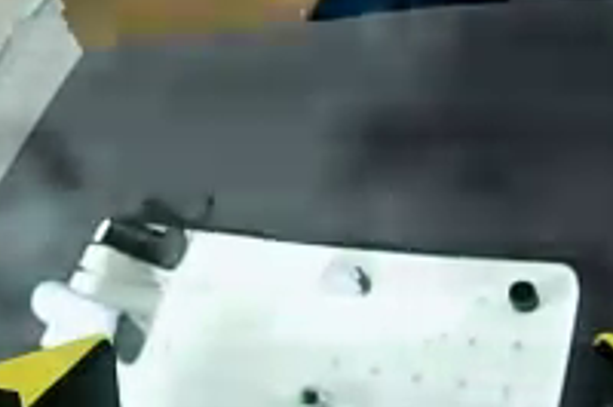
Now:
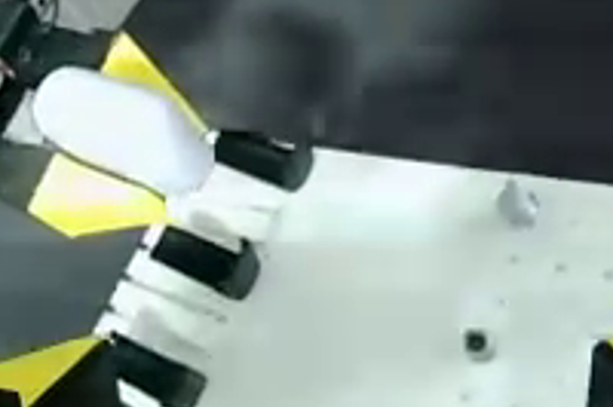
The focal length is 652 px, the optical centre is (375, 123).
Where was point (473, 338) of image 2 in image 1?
[314, 395]
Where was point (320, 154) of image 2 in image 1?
[192, 236]
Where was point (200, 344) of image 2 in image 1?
out of view
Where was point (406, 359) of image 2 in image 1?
out of view
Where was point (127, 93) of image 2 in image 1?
moved
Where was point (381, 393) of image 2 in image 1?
out of view
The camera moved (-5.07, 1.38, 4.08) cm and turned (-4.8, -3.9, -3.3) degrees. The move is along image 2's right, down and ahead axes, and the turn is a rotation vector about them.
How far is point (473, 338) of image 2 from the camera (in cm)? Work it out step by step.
Match in image 1: (314, 395)
Lens distortion: too large to triangulate
Estimated depth ≈ 23.1 cm
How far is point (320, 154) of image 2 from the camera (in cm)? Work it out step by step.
Match in image 1: (192, 236)
Lens distortion: too large to triangulate
Estimated depth ≈ 33.1 cm
